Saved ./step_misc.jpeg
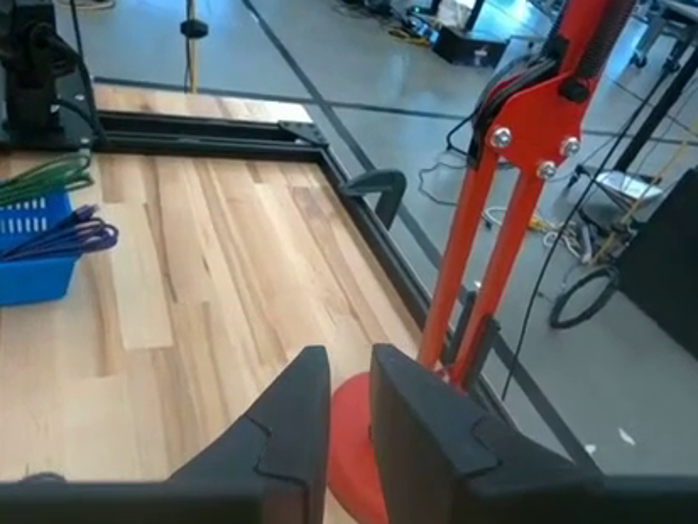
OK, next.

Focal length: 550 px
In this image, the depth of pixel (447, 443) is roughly 0.07 metres.
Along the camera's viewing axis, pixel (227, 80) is 3.08 metres out.
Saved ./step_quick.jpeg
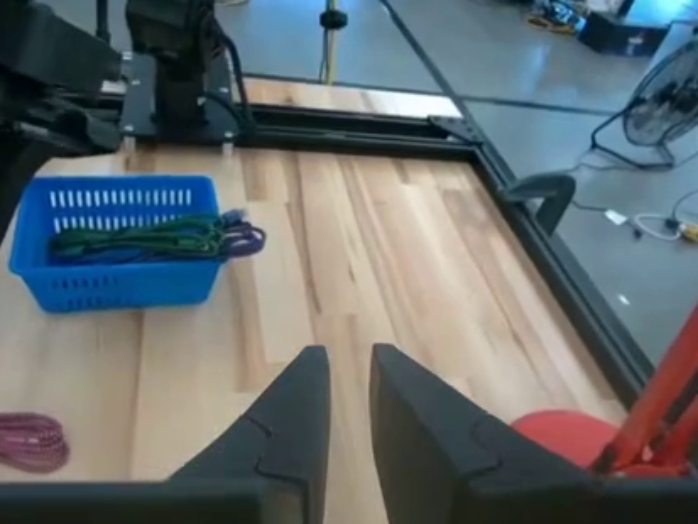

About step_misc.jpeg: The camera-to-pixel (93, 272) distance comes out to 0.49 metres.
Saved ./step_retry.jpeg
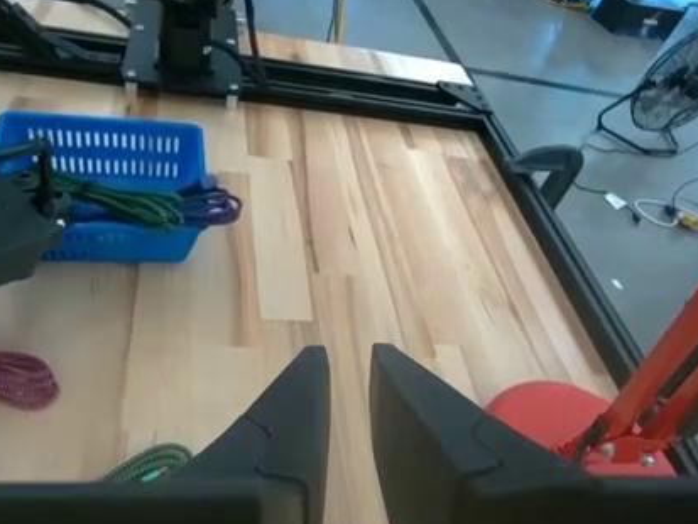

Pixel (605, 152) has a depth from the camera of 2.79 metres.
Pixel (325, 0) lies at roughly 3.20 metres from the camera.
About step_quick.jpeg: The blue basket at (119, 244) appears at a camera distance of 0.40 metres.
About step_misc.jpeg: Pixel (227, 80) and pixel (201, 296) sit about 2.83 metres from each other.
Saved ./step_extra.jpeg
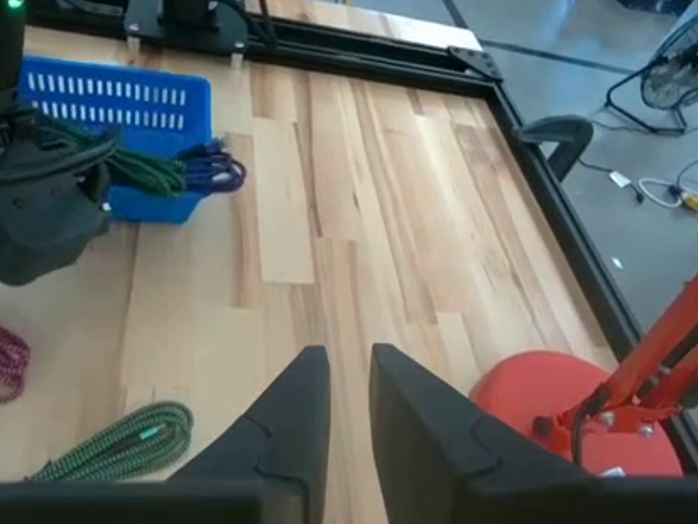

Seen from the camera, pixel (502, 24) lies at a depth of 3.25 metres.
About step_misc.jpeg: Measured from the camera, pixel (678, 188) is 2.29 metres away.
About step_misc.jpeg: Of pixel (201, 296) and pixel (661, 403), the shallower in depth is pixel (201, 296).
